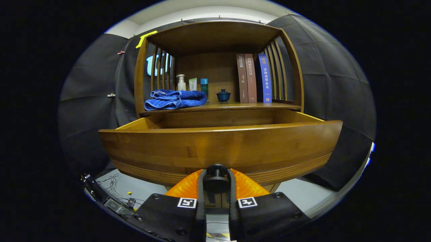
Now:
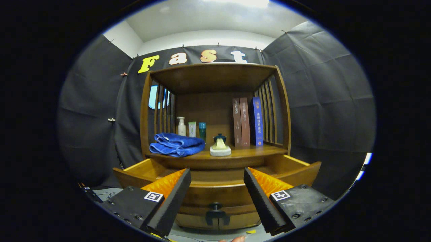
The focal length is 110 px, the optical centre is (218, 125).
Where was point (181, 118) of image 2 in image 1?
[181, 76]
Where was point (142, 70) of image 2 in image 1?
[140, 45]
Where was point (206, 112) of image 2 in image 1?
[209, 70]
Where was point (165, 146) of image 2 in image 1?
[161, 100]
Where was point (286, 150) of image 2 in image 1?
[298, 106]
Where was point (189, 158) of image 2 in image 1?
[187, 109]
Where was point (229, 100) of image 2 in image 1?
[233, 57]
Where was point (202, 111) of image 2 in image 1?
[204, 69]
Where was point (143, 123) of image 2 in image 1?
[139, 79]
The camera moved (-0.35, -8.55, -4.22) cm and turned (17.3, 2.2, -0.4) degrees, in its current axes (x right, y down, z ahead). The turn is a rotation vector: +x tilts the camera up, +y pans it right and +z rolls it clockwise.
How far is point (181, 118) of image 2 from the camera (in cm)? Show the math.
In image 1: (181, 76)
Lens distortion: too large to triangulate
Depth ≈ 58.9 cm
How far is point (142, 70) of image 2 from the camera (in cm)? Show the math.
In image 1: (140, 45)
Lens distortion: too large to triangulate
Depth ≈ 100.7 cm
